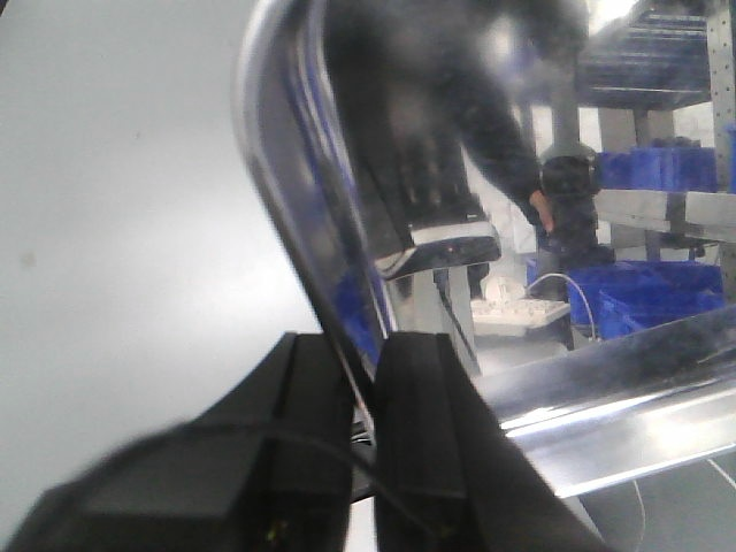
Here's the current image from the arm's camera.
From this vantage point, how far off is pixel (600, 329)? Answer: approximately 203 mm
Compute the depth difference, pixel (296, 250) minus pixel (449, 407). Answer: approximately 24 mm
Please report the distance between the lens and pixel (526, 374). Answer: approximately 217 mm
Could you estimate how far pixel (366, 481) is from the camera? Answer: approximately 76 mm
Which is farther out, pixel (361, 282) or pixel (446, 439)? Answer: pixel (361, 282)
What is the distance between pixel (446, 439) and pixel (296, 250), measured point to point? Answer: approximately 50 mm
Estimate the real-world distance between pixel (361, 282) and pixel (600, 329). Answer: approximately 96 mm
